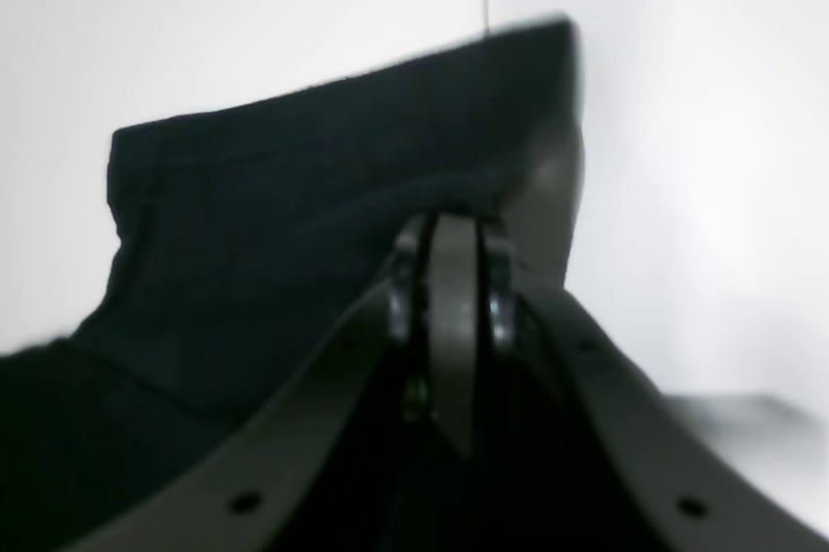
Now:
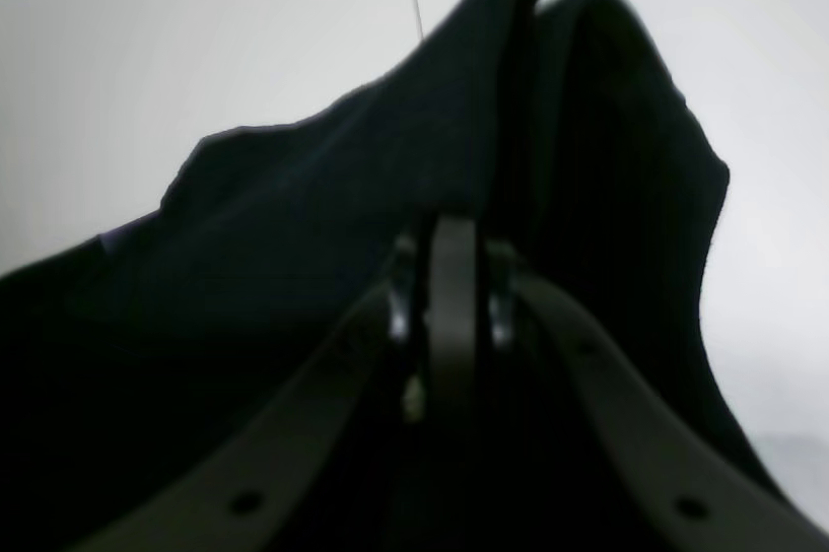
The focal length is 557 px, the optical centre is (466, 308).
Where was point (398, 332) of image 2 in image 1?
on the gripper
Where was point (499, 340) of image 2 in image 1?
moved
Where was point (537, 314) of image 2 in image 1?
on the gripper
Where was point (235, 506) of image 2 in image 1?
on the gripper
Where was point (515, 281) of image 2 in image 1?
on the gripper
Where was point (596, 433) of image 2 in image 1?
on the gripper
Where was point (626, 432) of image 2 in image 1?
on the gripper
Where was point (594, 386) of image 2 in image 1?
on the gripper
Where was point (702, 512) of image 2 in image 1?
on the gripper
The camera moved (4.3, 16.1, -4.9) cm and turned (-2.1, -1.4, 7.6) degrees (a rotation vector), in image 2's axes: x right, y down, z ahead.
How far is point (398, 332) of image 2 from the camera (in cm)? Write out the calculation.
Match in image 1: it moves with the camera, so can't triangulate
Estimated depth ≈ 9.1 cm
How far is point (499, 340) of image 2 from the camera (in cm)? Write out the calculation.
Match in image 1: it moved, so can't triangulate
Estimated depth ≈ 9.7 cm
